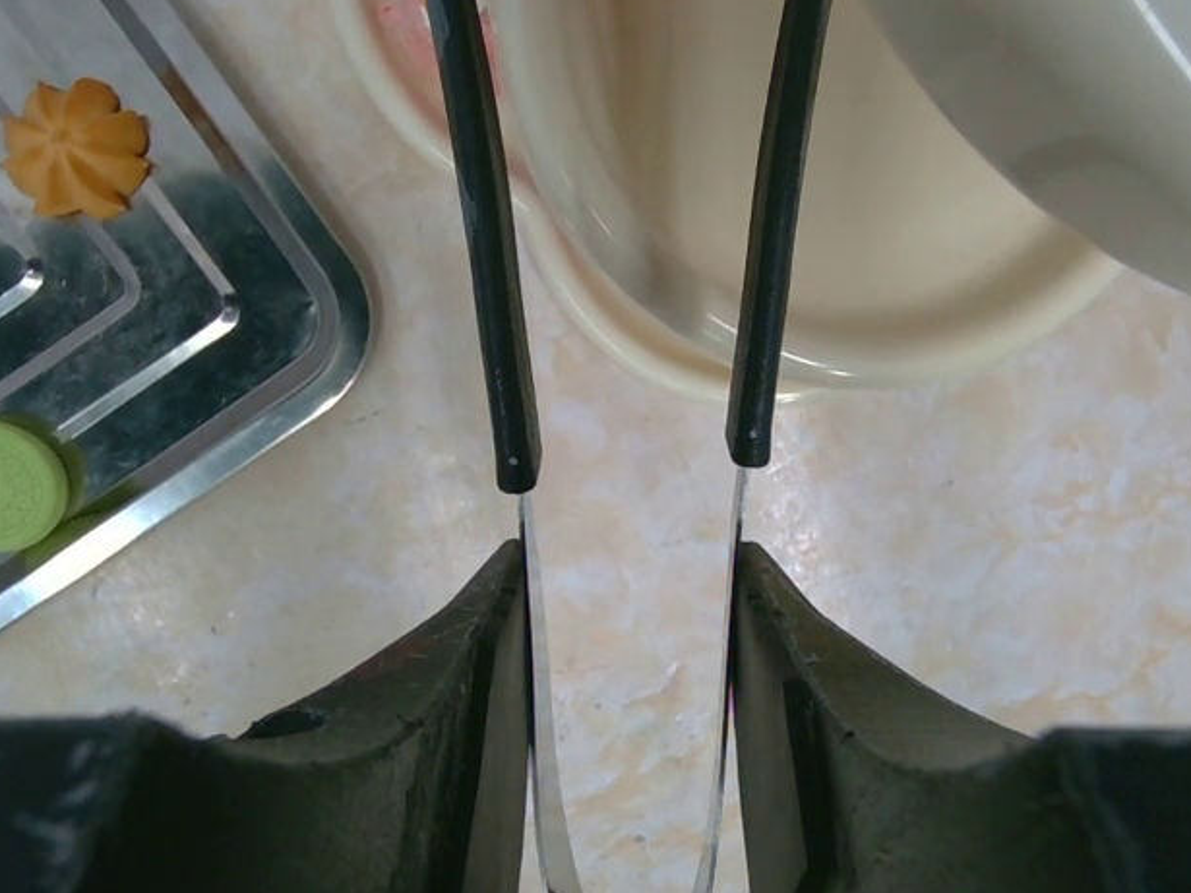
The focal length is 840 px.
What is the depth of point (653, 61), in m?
0.152
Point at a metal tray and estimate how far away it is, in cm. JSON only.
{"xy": [161, 328], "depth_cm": 28.0}
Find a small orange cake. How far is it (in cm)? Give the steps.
Pixel: (76, 163)
Edges: (73, 211), (78, 79)
Size in the image = sqrt((78 - 73)^2 + (211 - 79)^2) = 132 px
True size ≈ 4.1 cm
Distance = focal length * true size / size in the image = 840 * 4.1 / 132 = 26.1 cm
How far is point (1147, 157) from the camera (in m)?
0.055
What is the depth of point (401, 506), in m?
0.297
